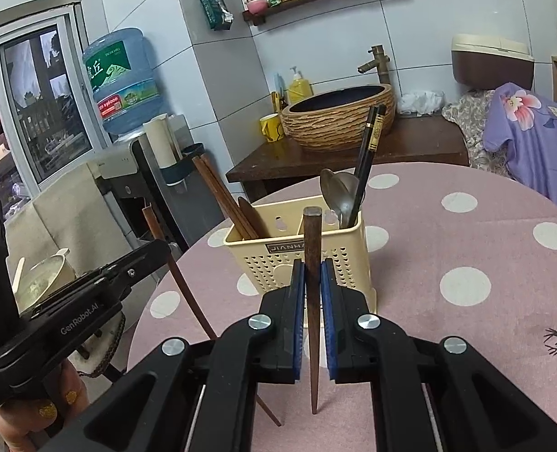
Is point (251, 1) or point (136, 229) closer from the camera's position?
point (251, 1)

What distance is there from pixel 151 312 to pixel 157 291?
58 mm

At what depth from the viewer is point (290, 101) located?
3.635 ft

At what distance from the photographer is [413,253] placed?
0.384m

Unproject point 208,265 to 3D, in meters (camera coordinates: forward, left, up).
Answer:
(0.543, 0.138, -0.080)

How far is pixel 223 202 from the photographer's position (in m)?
0.305

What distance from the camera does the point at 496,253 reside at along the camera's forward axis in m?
0.312

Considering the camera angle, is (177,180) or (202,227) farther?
(202,227)

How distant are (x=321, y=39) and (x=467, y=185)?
0.867 m

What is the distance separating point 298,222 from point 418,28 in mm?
972

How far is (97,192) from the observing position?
1000 millimetres

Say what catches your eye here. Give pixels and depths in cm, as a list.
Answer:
- cream perforated utensil holder (257, 262): 29.5 cm

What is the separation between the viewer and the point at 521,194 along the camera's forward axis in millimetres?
371

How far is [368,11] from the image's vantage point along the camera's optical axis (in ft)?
2.606

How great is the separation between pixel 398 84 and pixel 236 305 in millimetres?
1002

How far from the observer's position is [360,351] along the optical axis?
0.069 meters

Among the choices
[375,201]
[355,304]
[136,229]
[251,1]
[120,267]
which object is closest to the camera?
[355,304]

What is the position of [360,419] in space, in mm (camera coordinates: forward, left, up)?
(224, -74, -199)
